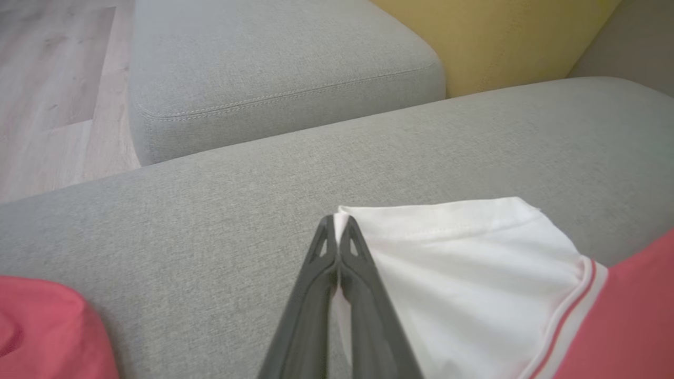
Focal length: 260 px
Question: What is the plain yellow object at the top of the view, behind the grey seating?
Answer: A yellow cushion or backrest

Question: Let me know the depth of the yellow cushion at pixel column 500, row 37. Tell me briefly.
Answer: Around 0.437 meters.

Question: How far off is the spot at column 125, row 129 from the yellow cushion at pixel column 500, row 37? Tell me briefly.
Answer: roughly 1.043 meters

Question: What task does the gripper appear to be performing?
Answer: The gripper appears to be grasping a piece of fabric in order to move or fold it.

Question: 0.12 meters: is the spot at column 286, row 249 farther than that from the camera? Answer yes or no.
Answer: yes

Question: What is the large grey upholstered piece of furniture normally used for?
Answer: Sitting or lounging

Question: How far does the spot at column 379, row 139 lie from the point of view of this shot? Tell me briefly.
Answer: Looks like 0.265 meters.

